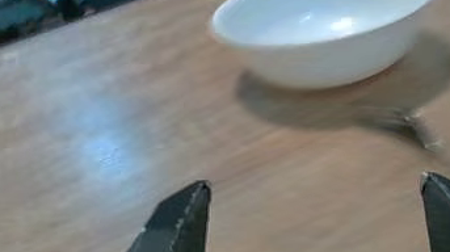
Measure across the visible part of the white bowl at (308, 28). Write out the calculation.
True span ~ 11.6 cm
Edges: (223, 43), (418, 10)
Span in the image = sqrt((418 - 223)**2 + (43 - 10)**2) = 198 px
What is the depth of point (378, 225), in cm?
23.1
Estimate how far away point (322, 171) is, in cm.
27.2
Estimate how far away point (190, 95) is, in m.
0.380
